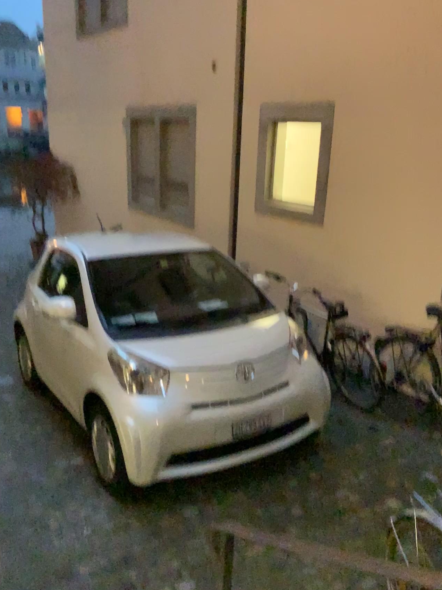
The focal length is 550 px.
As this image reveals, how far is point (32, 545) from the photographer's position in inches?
119

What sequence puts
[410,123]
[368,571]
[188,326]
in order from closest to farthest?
[368,571]
[188,326]
[410,123]

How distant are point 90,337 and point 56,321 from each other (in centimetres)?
36

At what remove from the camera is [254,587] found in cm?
280

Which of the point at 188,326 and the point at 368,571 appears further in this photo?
the point at 188,326

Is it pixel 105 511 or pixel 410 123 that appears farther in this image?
pixel 410 123

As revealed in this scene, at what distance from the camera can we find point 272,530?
10.4 ft

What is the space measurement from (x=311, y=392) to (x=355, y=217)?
6.01 ft

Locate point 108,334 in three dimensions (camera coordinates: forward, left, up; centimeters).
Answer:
(367, 75, -26)

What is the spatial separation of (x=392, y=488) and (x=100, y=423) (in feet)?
6.51

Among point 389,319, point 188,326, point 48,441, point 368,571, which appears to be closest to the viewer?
point 368,571

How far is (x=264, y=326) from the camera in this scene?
396cm

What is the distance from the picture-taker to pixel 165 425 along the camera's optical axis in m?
3.30

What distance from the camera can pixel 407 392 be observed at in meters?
4.65

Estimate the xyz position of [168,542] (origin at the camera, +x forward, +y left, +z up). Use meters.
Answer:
(3.08, 0.30, -1.39)

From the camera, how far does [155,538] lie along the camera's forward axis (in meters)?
3.13

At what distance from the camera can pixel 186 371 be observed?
3.42 m

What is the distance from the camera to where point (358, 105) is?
16.2ft

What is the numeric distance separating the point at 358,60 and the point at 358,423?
10.1ft

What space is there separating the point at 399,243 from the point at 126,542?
3209 mm

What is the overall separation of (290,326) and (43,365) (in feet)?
6.54

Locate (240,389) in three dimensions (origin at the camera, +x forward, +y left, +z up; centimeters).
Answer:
(352, -13, -60)
